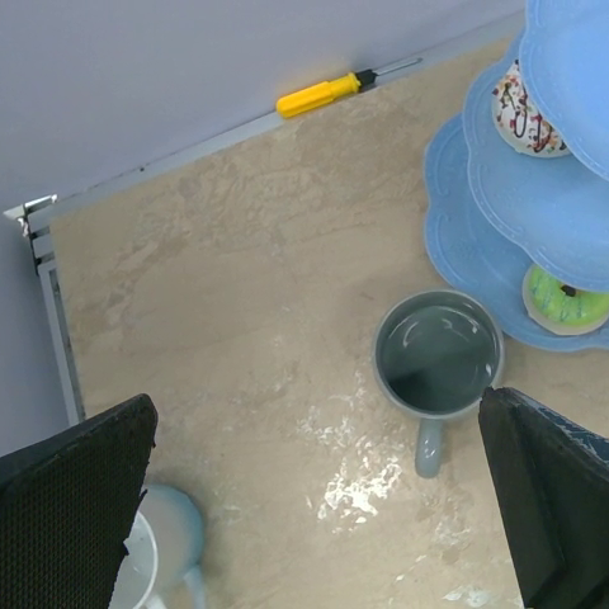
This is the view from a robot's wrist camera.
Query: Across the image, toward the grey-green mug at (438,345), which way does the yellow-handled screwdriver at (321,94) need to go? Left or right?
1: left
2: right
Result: 2: right
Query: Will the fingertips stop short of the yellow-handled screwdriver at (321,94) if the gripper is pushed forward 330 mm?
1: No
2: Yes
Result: 2: Yes
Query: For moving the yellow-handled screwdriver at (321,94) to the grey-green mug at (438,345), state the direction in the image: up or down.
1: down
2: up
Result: 1: down
